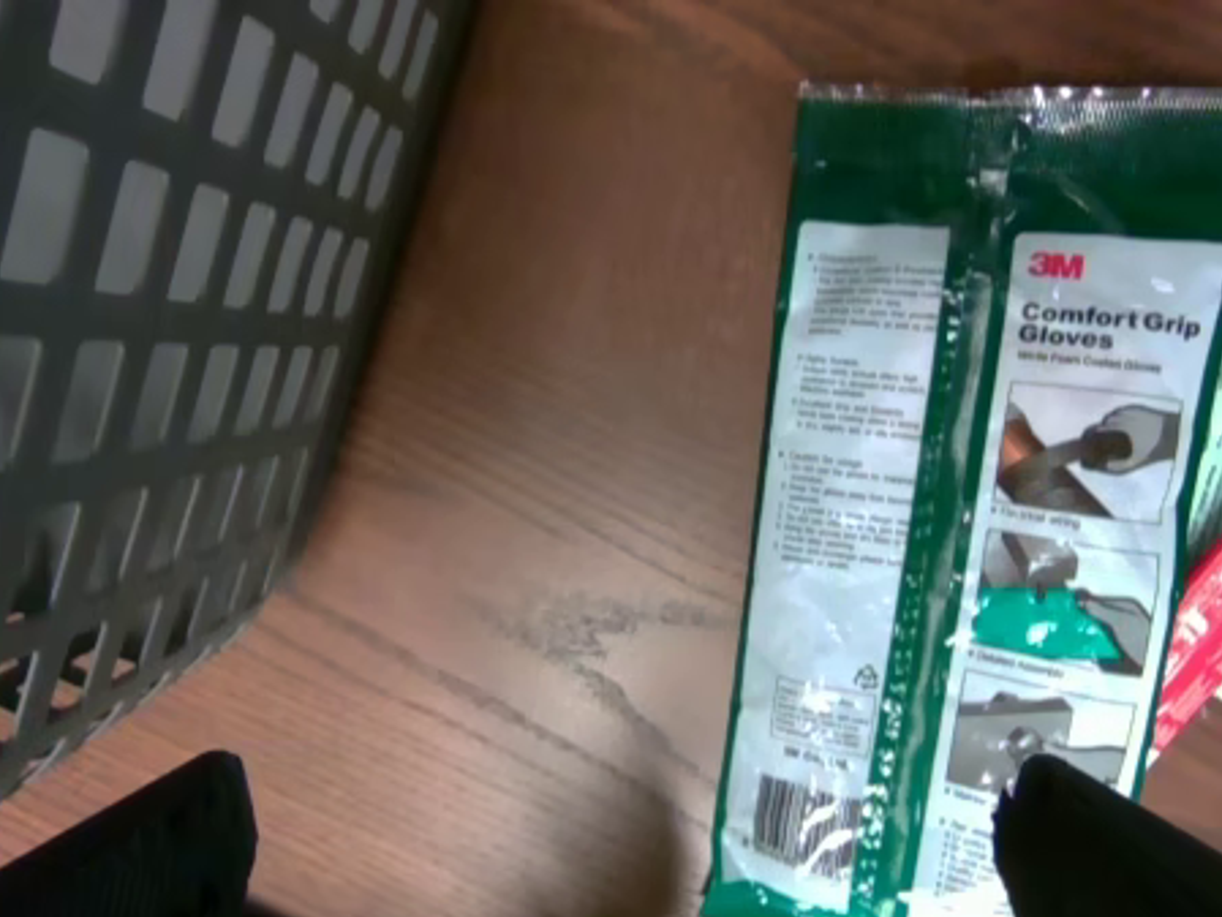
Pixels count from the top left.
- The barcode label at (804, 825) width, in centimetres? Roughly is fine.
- 3 centimetres.
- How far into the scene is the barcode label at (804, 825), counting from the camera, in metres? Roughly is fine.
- 0.32 metres.
